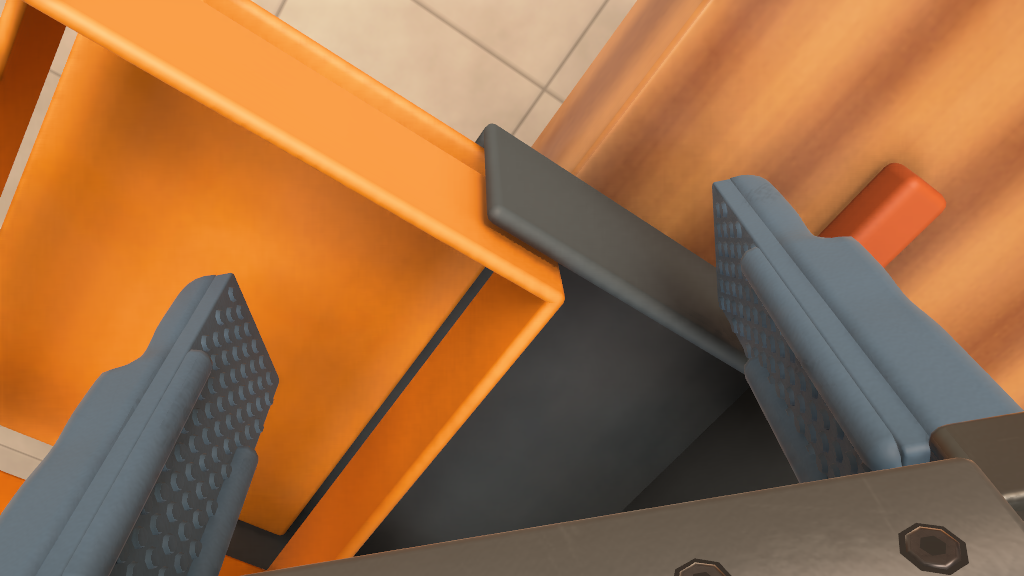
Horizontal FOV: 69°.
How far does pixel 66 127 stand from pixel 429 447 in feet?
0.349

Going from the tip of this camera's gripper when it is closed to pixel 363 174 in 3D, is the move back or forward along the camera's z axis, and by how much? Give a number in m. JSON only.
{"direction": "back", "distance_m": 0.031}

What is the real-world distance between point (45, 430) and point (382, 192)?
147 mm

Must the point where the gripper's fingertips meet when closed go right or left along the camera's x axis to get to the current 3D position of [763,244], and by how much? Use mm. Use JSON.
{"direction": "right", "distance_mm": 46}

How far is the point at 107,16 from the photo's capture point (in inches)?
4.37

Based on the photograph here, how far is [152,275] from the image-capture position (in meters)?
0.184

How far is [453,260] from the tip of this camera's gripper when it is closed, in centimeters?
3.4

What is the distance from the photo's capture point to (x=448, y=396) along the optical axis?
6.10 inches

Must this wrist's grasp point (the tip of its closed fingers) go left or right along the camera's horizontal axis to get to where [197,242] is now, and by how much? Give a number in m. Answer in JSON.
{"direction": "left", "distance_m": 0.070}

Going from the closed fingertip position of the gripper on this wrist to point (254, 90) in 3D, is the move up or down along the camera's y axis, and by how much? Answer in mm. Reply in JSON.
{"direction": "up", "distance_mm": 32}

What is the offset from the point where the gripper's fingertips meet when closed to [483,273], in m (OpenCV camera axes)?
(-0.001, -0.003, 0.040)

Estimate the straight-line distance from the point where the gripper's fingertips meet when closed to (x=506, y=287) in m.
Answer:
0.006

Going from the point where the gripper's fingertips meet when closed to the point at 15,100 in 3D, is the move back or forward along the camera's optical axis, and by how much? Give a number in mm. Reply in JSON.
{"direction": "back", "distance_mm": 18}

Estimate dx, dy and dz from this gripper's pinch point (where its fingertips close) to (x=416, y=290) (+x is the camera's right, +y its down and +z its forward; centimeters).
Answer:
(-1.8, 0.1, 3.6)

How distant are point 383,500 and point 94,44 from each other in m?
0.113

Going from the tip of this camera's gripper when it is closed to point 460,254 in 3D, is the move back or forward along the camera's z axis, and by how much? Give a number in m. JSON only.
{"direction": "forward", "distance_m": 0.031}

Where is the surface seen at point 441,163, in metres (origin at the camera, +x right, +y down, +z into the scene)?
(-0.014, -0.025, 0.149)

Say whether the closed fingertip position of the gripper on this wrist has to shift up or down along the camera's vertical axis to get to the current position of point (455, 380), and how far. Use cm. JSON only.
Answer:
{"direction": "down", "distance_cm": 2.0}

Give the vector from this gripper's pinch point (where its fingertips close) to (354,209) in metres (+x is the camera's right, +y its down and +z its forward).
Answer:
(-0.031, -0.018, 0.024)

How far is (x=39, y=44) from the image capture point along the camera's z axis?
0.132 m
